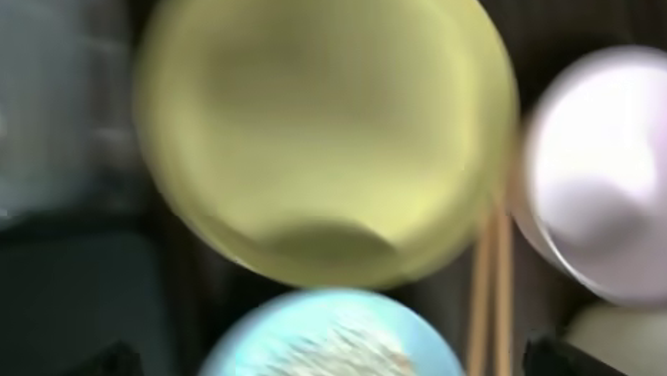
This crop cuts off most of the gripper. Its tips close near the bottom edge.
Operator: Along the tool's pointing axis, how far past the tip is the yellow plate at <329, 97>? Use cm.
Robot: 17.9 cm forward.
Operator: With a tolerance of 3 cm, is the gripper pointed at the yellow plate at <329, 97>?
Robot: Yep
